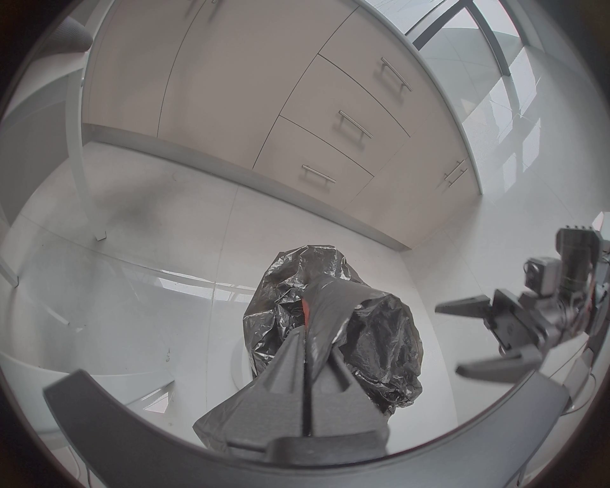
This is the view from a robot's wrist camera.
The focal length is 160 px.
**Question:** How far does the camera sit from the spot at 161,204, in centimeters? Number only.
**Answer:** 40.2

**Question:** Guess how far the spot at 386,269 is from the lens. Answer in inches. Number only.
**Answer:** 37.1

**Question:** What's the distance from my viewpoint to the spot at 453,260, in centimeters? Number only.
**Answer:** 87.2

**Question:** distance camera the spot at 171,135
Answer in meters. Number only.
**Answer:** 0.400

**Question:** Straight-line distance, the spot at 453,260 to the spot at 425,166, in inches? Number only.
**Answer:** 27.6

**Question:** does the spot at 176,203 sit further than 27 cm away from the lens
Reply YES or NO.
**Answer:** YES

